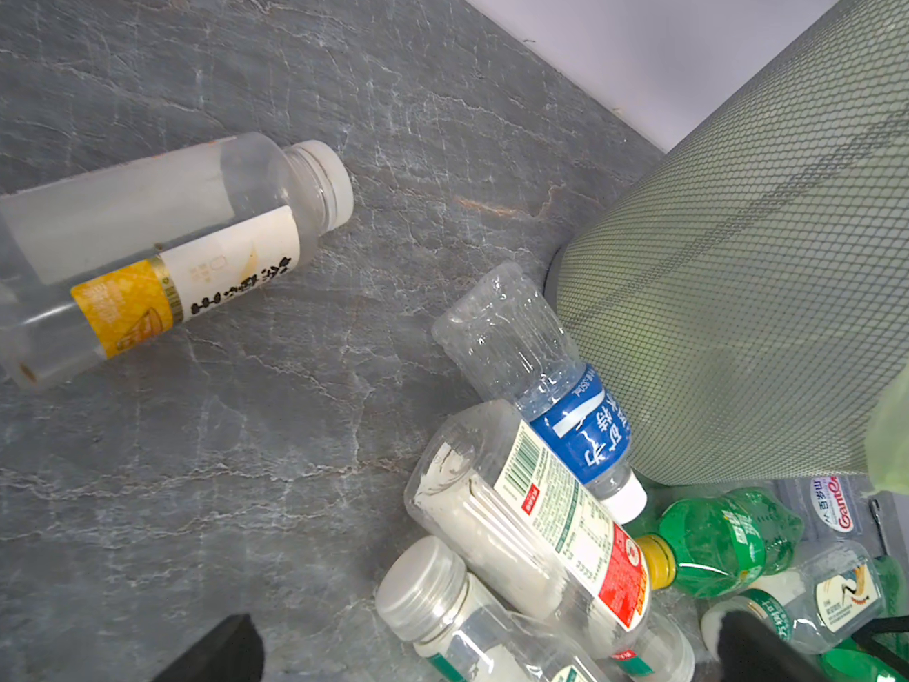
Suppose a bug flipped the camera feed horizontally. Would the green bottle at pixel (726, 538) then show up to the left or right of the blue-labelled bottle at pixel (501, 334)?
Left
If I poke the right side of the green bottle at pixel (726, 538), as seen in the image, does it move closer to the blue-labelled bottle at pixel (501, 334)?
Yes
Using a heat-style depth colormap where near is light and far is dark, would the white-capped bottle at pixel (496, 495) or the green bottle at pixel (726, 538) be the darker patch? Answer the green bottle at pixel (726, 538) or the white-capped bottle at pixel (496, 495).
The green bottle
